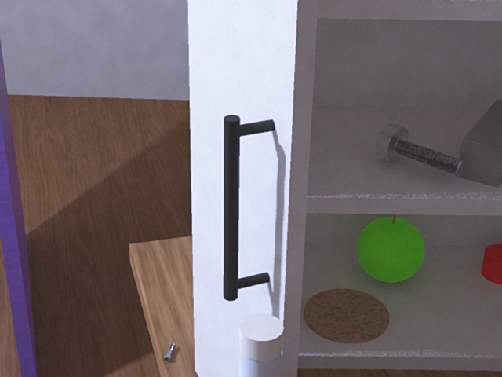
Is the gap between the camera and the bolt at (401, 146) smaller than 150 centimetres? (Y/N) Y
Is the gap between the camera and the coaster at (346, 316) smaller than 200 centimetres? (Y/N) Y
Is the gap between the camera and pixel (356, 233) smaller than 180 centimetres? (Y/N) Y
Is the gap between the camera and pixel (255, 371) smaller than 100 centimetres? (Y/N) Y
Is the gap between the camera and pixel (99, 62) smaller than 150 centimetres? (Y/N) N
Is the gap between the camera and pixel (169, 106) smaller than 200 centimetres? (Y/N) N
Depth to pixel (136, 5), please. 345.3 centimetres
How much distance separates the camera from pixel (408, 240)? 96.7 centimetres
